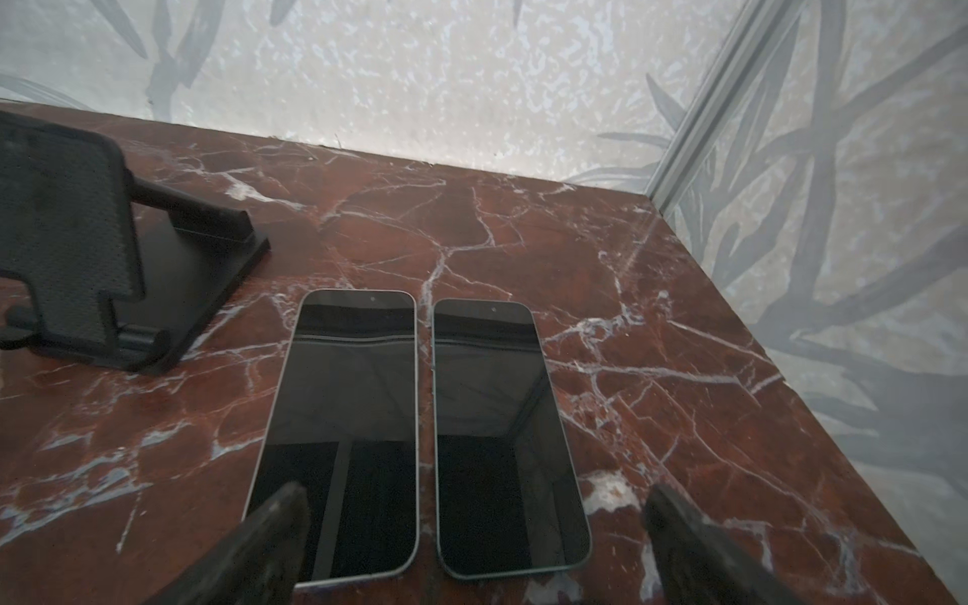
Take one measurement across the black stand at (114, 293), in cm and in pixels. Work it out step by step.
Real span ≈ 8.9 cm
Opposite edges: (102, 365), (134, 178)
Span in pixels = √((134 - 102)² + (365 - 178)²) = 190 px
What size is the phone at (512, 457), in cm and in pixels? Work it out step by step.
Real span ≈ 14.6 cm
Opposite edges: (508, 302), (515, 574)
Span in pixels = √((515 - 508)² + (574 - 302)²) = 272 px
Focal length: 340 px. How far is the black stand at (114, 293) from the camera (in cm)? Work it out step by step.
Depth = focal length × real span / span in pixels = 340 × 8.9 / 190 = 15.9 cm
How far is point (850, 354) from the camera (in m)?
0.27
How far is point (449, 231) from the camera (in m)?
0.31
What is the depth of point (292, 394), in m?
0.18
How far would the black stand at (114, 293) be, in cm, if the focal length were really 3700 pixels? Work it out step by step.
Depth = focal length × real span / span in pixels = 3700 × 8.9 / 190 = 173.3 cm
